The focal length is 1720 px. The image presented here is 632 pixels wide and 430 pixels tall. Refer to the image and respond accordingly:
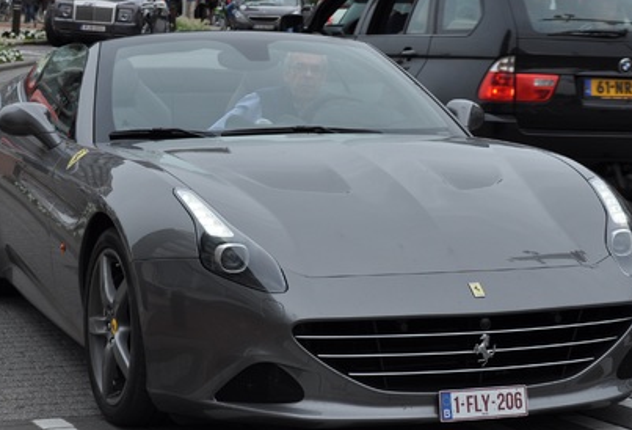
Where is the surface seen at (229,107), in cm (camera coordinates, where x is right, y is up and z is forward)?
(-34, 42, 677)

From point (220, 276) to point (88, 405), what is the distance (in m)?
1.16

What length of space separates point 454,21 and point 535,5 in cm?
61

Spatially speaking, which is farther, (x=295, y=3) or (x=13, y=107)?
(x=295, y=3)

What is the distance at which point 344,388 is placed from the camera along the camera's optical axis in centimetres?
522

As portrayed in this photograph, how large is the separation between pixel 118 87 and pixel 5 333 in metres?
1.38

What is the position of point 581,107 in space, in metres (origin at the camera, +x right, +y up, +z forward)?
(1.63, 0.66, 10.57)

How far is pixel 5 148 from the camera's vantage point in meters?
7.55

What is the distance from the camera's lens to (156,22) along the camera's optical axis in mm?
40075

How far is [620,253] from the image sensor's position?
5.78 m

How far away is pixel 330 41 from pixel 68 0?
33.2m

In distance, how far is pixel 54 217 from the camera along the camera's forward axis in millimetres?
6540

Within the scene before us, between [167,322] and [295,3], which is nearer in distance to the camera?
[167,322]

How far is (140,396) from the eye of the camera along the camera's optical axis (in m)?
5.55

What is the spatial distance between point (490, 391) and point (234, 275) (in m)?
0.87

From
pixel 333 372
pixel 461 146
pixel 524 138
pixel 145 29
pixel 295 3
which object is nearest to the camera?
pixel 333 372

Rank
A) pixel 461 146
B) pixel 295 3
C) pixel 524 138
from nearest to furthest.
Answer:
pixel 461 146, pixel 524 138, pixel 295 3

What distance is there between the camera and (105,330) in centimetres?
592

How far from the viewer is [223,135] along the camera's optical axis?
662 cm

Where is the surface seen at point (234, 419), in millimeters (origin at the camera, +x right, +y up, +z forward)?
(-253, -634, 5330)

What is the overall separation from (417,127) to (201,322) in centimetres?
191

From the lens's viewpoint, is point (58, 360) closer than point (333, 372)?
No

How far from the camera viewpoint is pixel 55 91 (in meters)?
7.38
